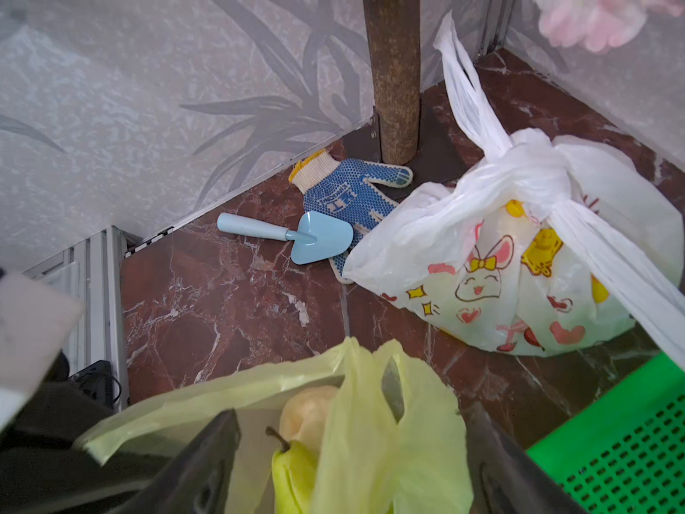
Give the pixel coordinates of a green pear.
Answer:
(292, 472)

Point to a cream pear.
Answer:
(307, 414)

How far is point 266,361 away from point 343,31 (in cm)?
43.7

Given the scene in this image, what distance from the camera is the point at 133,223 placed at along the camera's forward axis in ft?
1.68

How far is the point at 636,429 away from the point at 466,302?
17.3 centimetres

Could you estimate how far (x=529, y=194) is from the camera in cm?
19.9

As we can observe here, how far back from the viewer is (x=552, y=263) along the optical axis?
0.720 ft

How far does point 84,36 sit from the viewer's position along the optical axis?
0.32 metres

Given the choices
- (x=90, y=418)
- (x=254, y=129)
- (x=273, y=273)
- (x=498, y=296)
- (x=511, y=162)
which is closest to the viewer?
(x=90, y=418)

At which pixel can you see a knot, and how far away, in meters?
(525, 168), 0.189 meters

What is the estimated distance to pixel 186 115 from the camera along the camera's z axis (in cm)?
41.9

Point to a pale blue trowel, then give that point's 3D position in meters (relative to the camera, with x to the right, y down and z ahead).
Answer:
[304, 236], at (-0.052, -0.025, 0.393)

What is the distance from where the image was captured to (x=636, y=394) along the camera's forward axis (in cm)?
18.0

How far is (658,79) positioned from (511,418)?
1.349ft

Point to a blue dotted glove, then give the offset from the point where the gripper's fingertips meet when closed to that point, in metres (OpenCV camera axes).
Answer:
(348, 195), offset (0.006, -0.131, 0.314)

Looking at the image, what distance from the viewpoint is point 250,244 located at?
16.52 inches

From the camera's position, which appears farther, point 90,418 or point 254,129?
point 254,129

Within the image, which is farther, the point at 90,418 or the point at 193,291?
the point at 193,291

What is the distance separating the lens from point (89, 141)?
0.40m

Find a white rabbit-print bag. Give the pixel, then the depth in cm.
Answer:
[504,267], 24.4 cm

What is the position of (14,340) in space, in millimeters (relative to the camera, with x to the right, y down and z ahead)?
(-83, 20, 75)

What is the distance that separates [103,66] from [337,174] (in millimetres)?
299

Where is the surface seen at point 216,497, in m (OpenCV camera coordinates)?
(-0.036, 0.064, 0.083)
